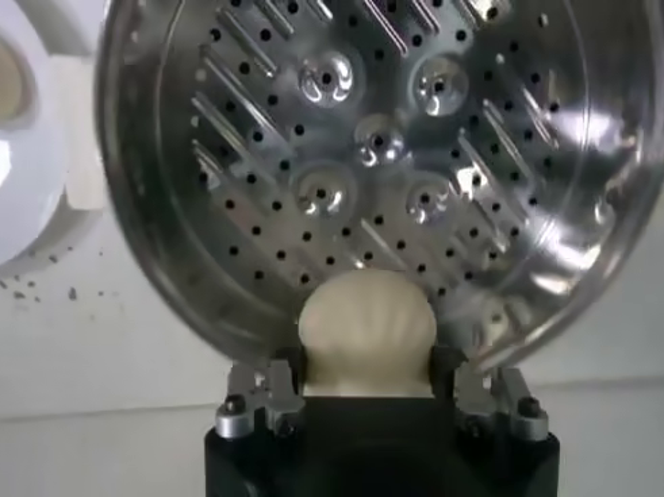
Question: Point [530, 43] is how far from point [70, 278] (meters)?
Answer: 0.470 m.

Question: How distant is point [349, 47] from point [376, 439] (meters)?
Answer: 0.232 m.

Question: I need the actual distance from point [537, 74] to point [406, 108], not the on-screen one. Report lengths in meters.
Answer: 0.089 m.

Question: Of point [319, 243] and point [70, 278], which one is farther from the camera?
Answer: Point [70, 278].

Question: How much distance separates the camera from point [537, 74] (meters)?
Answer: 0.284 m.

Question: Point [376, 439] or point [406, 108]: which one is nearer the camera?
Answer: Point [376, 439].

